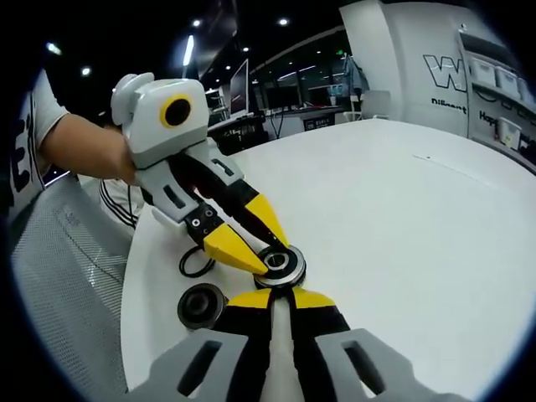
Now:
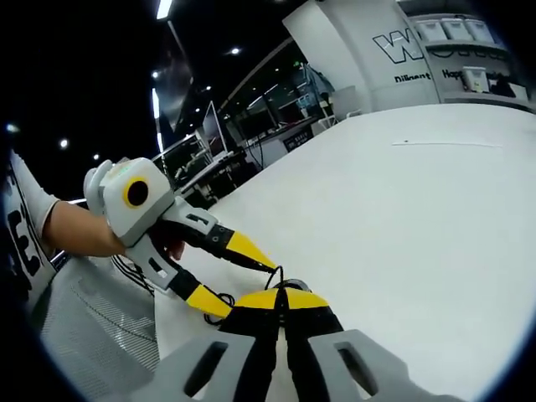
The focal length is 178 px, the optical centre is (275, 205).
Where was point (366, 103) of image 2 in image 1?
[396, 111]
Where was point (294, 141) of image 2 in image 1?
[314, 123]
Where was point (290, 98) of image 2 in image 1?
[322, 82]
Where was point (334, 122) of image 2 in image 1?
[359, 118]
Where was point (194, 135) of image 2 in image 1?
[217, 91]
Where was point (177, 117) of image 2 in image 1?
[207, 68]
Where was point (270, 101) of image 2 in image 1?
[303, 80]
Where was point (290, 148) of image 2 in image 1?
[308, 128]
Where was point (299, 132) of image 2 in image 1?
[321, 117]
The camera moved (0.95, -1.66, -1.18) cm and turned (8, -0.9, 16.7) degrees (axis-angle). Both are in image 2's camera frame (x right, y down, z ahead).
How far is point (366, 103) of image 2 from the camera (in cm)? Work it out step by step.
In image 1: (396, 111)
Lens distortion: too large to triangulate
Depth ≈ 172.0 cm
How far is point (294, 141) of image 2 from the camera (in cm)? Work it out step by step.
In image 1: (314, 123)
Lens distortion: too large to triangulate
Depth ≈ 210.8 cm
